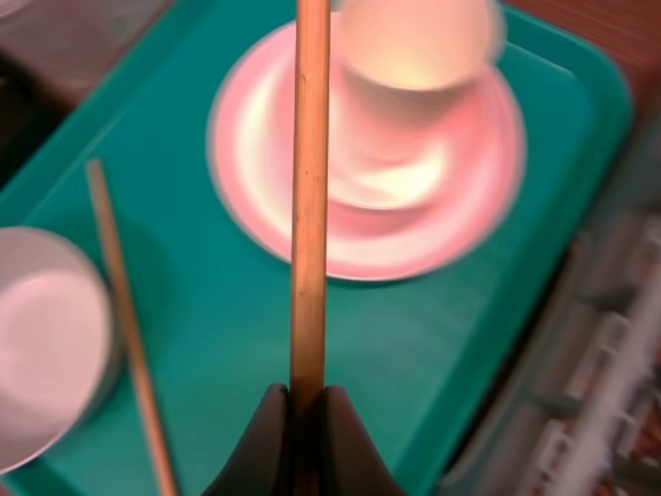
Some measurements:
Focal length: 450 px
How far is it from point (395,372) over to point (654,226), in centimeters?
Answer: 13.9
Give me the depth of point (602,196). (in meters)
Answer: 0.263
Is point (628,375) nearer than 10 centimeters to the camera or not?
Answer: no
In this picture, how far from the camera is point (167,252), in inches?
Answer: 10.6
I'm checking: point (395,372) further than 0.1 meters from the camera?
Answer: yes
